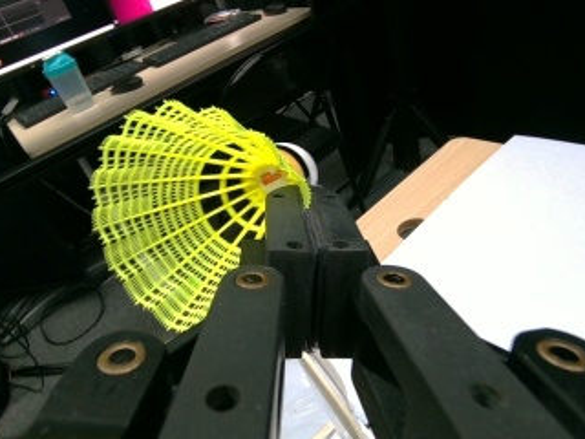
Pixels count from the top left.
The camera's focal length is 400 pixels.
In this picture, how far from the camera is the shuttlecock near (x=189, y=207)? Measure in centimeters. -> approx. 16.0 cm
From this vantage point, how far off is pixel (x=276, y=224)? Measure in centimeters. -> approx. 9.8 cm
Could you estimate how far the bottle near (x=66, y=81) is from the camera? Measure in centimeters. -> approx. 107.4 cm
